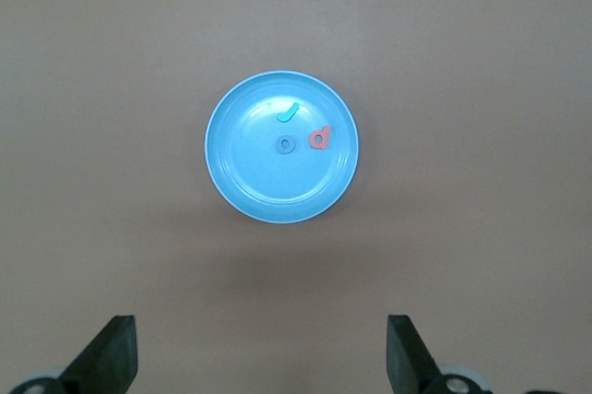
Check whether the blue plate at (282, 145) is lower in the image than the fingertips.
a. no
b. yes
a. no

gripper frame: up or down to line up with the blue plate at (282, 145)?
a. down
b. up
b. up

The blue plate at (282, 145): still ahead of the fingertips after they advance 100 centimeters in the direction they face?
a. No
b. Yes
a. No

